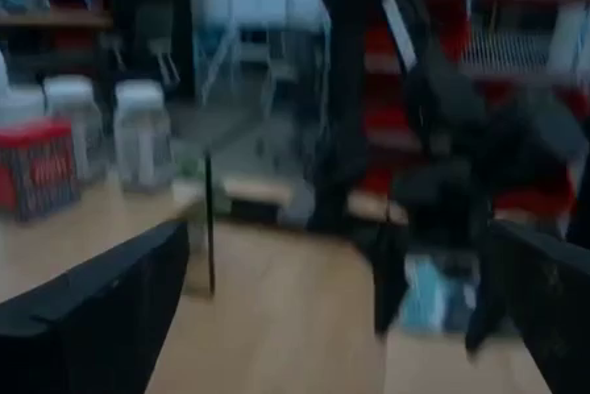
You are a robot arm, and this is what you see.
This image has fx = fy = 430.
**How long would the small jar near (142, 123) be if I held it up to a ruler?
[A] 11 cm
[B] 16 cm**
[A] 11 cm

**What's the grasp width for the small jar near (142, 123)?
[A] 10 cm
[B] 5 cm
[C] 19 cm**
[B] 5 cm

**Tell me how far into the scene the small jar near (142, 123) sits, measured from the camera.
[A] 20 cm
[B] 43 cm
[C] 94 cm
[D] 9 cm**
[B] 43 cm

